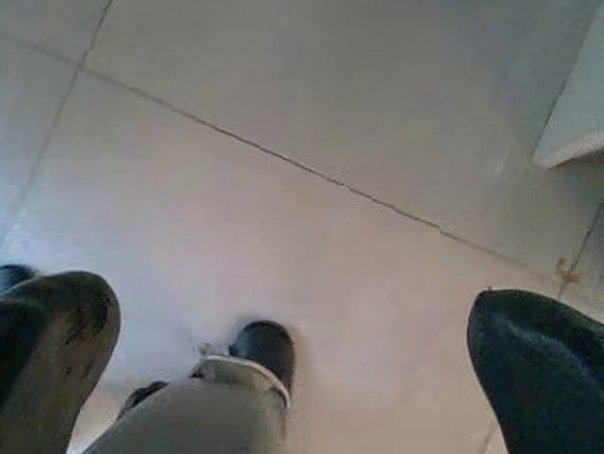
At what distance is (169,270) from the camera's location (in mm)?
606

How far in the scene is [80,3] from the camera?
0.598m

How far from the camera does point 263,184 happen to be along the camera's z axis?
23.66 inches

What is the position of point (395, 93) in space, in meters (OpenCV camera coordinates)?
(0.094, -0.136, 0.594)

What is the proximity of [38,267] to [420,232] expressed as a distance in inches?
16.37

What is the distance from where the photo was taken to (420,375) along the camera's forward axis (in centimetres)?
60.3

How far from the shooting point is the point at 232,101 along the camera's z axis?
59.8cm

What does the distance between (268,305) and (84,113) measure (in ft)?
0.940

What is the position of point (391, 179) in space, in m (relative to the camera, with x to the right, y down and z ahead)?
(0.091, -0.049, 0.598)

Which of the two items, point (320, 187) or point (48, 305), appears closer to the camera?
point (48, 305)

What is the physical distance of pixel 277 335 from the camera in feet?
1.948

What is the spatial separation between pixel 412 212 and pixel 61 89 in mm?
397

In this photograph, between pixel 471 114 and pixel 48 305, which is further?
pixel 471 114

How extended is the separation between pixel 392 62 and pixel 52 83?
0.361 meters

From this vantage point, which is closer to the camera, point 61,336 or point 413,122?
point 61,336

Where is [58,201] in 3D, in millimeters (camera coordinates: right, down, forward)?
(-267, -28, 606)

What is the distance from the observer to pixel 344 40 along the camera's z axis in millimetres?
592

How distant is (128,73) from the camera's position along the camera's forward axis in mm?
599

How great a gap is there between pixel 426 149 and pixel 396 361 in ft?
0.732

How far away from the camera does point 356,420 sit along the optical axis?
607 millimetres

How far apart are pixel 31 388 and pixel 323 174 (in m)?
0.540
